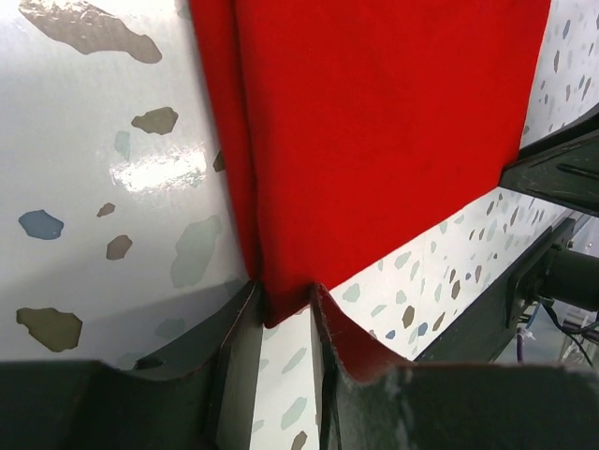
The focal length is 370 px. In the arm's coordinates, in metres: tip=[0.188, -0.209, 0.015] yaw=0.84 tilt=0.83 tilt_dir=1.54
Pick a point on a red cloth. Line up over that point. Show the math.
Red cloth: pixel (371, 116)
Going straight down, the gripper lands at: (285, 288)
Offset right in the picture: about 0.043 m
Offset up in the picture: about 0.066 m
Picture right, in the arm's axes = (cos(yaw), sin(yaw)) = (cos(0.84), sin(0.84)) = (0.667, 0.745)
Picture up, in the arm's axes = (-sin(yaw), cos(yaw)) = (-0.745, 0.667)
Move = offset right * picture right + offset up * picture up = 0.043 * (0.667, 0.745) + 0.066 * (-0.745, 0.667) = (-0.020, 0.076) m
Goal = tip + move = (0.188, -0.209) + (-0.020, 0.076) = (0.168, -0.133) m
Length of the move = sqrt((-0.020)^2 + 0.076^2) = 0.079 m
Lined up before the move (within 0.02 m)? 0.079 >= 0.02, so no
